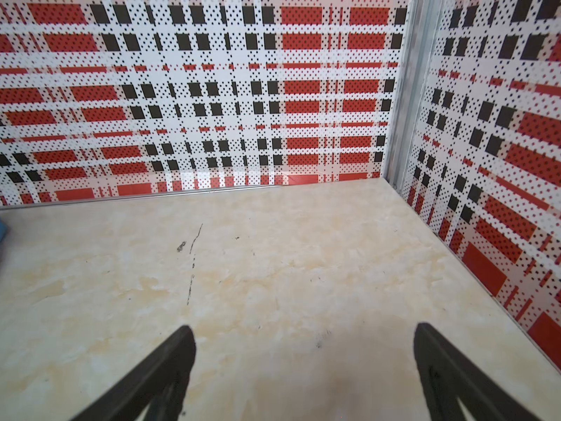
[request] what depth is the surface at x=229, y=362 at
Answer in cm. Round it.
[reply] Looks like 22cm.
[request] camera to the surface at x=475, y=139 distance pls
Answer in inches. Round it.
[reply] Roughly 12in from the viewpoint.
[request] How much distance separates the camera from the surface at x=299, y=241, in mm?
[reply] That's 347mm.
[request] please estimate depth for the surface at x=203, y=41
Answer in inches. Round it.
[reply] The depth is 16in.
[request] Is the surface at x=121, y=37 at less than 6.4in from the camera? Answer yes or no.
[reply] No.
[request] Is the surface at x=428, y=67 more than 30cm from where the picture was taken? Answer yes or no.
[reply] Yes.
